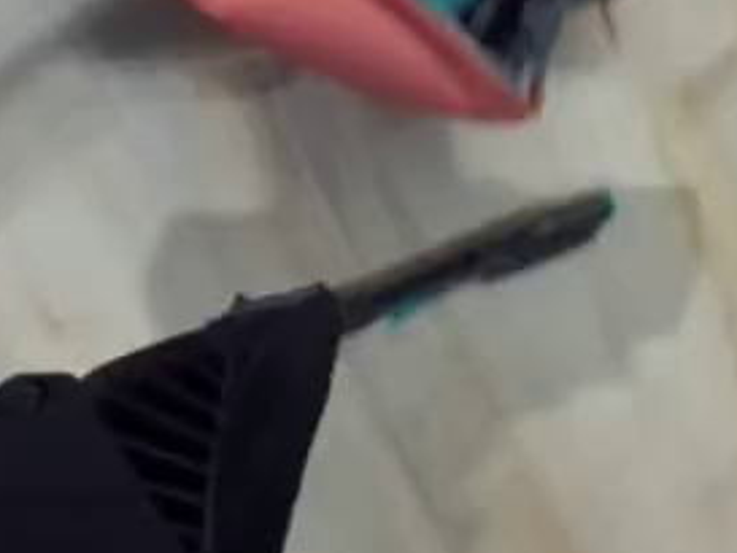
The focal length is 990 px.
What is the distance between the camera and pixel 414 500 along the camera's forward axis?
377 mm

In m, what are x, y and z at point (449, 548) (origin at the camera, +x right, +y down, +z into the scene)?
(0.032, 0.105, 0.385)

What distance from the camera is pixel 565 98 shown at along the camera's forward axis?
0.339 metres

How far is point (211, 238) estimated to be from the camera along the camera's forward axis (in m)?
0.340

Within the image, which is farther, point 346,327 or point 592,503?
point 592,503

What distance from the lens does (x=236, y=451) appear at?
0.173m

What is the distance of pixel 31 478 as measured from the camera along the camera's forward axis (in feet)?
0.529

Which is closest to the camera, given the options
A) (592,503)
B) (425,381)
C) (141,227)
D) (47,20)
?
(47,20)

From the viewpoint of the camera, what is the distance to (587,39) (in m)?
0.334

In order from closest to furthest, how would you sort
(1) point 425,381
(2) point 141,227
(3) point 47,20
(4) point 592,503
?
(3) point 47,20 < (2) point 141,227 < (1) point 425,381 < (4) point 592,503

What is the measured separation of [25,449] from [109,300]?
179 millimetres

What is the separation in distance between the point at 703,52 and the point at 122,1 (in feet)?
0.637

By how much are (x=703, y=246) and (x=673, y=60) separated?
73 mm

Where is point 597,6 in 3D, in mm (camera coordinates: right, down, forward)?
(79, -94, 331)

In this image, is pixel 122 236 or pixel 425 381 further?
pixel 425 381

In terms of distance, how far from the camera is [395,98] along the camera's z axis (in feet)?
0.891

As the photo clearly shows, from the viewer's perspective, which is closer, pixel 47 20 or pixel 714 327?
pixel 47 20

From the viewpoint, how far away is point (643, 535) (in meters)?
0.395

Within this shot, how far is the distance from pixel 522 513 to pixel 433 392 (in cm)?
6.5

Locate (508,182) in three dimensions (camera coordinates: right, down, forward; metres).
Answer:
(0.050, -0.033, 0.346)

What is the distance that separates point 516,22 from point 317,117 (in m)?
0.074

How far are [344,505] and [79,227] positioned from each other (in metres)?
0.135

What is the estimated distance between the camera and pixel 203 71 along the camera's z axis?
1.062ft
